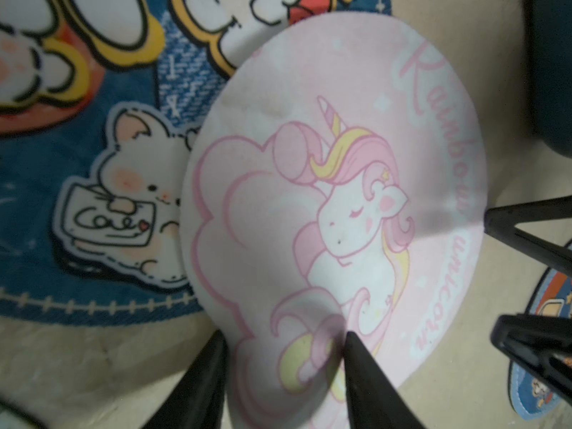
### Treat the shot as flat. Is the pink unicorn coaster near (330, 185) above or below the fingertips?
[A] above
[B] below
[A]

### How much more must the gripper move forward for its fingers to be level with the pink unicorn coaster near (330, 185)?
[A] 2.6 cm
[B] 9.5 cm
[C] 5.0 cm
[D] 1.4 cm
[A]

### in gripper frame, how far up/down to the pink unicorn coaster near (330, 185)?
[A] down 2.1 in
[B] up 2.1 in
[B]

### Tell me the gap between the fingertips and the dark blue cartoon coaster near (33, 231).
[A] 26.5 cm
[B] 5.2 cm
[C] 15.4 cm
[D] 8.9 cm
[D]

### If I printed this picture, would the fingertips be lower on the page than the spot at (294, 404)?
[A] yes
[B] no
[B]

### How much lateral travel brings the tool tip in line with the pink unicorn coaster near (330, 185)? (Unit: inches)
right 0.5 in

